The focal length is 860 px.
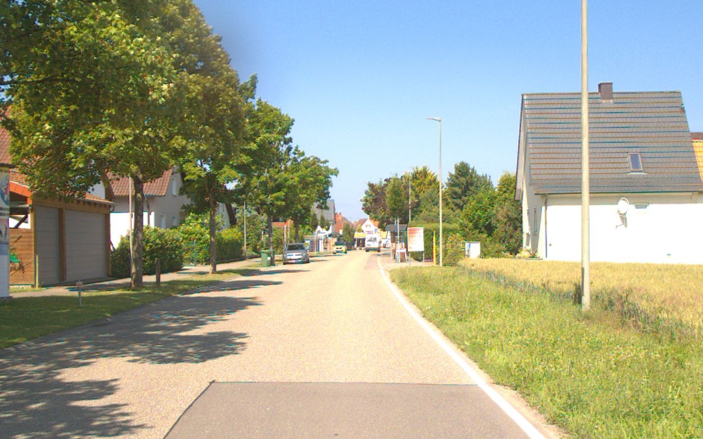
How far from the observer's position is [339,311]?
18.5 meters

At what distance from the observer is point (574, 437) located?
266 inches

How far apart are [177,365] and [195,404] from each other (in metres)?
2.55

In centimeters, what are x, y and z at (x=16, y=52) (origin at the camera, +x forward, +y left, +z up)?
(1781, 689, 326)

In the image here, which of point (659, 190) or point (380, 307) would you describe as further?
point (659, 190)

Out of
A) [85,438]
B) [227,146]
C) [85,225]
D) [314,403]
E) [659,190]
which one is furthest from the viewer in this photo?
[659,190]

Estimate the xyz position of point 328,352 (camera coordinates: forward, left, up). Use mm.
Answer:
(11552, 314, -1718)

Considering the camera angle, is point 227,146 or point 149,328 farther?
point 227,146

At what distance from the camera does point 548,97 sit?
51352mm

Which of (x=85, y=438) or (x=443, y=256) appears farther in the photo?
(x=443, y=256)

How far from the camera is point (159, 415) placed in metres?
7.56

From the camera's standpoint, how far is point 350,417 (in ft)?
24.6

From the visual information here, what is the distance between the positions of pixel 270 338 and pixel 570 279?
10508 millimetres

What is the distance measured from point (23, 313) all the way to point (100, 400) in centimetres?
1170

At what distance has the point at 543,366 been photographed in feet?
30.7

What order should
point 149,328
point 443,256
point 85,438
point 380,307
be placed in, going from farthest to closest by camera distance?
point 443,256 > point 380,307 > point 149,328 > point 85,438

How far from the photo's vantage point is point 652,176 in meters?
47.8

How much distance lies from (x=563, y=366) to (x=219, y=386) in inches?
139

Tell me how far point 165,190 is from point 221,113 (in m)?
32.6

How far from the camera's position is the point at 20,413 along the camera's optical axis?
307 inches

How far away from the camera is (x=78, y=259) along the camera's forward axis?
3376cm

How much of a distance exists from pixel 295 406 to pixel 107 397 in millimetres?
2012

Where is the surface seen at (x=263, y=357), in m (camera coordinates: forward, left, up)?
(11.14, 1.15, -1.71)
